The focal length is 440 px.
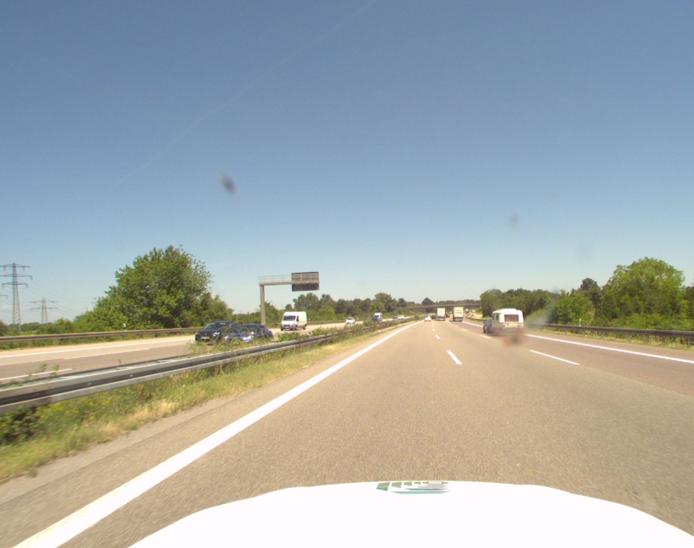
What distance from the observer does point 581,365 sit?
41.4 feet

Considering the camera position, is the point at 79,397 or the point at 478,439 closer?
the point at 478,439

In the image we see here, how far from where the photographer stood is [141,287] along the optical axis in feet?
156

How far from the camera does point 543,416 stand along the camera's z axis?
6.21 m

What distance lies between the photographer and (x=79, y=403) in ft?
24.0

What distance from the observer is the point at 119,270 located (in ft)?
157

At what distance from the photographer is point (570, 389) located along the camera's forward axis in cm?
840

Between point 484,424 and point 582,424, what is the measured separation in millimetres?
1357

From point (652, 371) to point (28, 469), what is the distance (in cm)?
1299

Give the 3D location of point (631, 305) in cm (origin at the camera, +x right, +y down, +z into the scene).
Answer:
(4116, 439, 5858)

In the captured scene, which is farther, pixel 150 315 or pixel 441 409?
pixel 150 315

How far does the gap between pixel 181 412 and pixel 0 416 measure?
2.52 m

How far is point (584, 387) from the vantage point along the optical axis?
28.2 feet

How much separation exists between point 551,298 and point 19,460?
5921 cm

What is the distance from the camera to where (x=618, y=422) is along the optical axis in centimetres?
562

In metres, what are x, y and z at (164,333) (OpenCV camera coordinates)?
(-17.97, 6.12, 47.02)

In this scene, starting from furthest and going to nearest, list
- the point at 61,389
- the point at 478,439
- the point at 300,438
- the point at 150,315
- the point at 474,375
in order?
the point at 150,315 > the point at 474,375 > the point at 61,389 > the point at 300,438 > the point at 478,439

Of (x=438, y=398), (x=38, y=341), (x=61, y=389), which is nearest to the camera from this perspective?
(x=61, y=389)

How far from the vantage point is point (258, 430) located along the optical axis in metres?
6.07

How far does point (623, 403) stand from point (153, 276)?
48.1 metres

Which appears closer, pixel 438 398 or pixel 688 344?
pixel 438 398

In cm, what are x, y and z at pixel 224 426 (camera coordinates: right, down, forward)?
(-169, 215, 638)

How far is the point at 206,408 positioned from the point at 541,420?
5608mm
